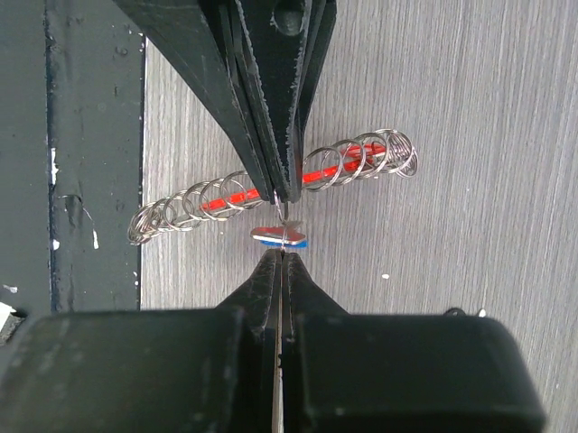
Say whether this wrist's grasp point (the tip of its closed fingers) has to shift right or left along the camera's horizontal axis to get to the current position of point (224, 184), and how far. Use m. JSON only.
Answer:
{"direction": "left", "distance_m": 0.043}

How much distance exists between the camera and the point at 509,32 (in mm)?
266

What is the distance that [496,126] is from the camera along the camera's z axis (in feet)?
0.91

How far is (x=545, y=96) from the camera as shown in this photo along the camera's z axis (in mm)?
277

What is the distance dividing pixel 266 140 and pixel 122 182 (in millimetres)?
172

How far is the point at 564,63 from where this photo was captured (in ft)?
0.90

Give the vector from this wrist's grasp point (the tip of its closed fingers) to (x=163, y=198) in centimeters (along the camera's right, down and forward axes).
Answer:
(-8.4, -3.0, 9.1)

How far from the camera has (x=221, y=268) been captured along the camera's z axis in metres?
0.27

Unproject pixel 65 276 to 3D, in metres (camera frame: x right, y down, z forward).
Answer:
(-0.163, 0.044, 0.254)

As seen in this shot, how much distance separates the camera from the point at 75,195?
0.25m

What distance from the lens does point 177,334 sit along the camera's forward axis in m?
0.03

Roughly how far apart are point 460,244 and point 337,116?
14.5 cm

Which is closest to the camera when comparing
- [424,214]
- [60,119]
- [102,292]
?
[60,119]

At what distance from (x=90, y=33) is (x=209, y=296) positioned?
19.8 cm

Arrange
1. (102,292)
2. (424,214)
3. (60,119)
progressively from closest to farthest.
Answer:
(60,119) → (102,292) → (424,214)

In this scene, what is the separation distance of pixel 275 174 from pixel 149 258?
0.549 ft

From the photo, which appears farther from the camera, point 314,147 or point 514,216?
point 514,216

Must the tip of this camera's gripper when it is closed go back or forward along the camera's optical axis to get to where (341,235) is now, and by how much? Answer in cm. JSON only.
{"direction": "forward", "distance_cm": 12.5}

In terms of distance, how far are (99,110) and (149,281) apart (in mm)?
126

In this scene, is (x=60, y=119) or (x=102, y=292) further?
(x=102, y=292)

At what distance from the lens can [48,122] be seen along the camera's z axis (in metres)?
0.24

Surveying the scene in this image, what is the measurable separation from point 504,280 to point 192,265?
25.8 centimetres

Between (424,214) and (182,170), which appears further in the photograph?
(424,214)

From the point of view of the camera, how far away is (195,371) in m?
0.03

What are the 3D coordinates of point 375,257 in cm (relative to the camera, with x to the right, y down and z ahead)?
(6.7, 3.3, 28.1)

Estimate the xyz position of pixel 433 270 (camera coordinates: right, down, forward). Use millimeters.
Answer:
(117, 44, 289)

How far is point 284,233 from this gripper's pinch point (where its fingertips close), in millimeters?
12
